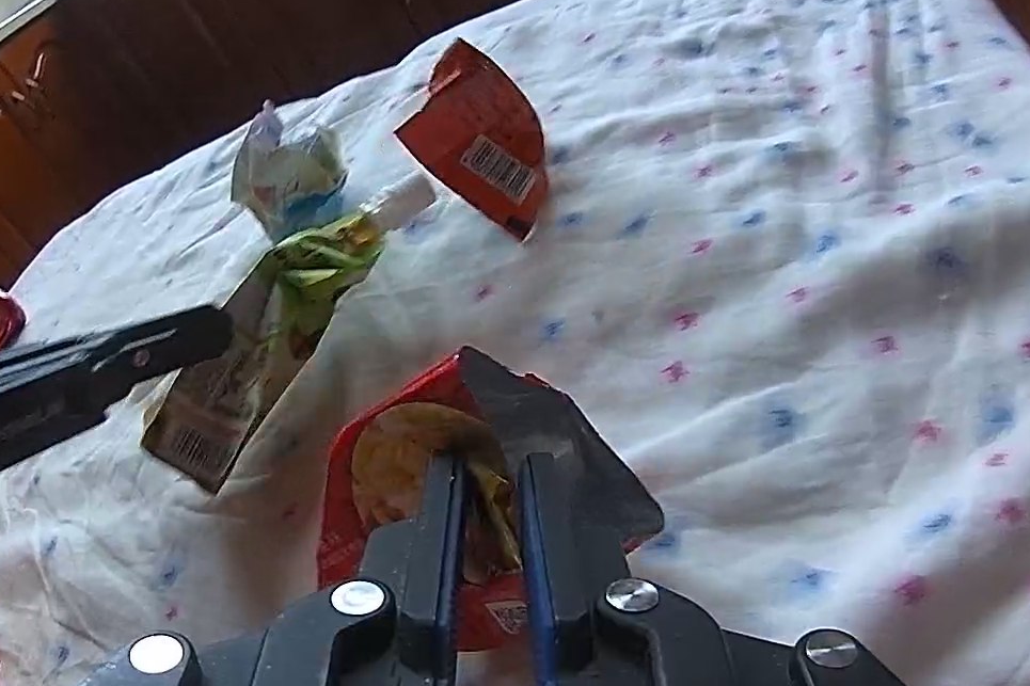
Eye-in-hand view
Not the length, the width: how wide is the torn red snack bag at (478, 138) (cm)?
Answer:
The torn red snack bag at (478, 138): about 5.7 cm.
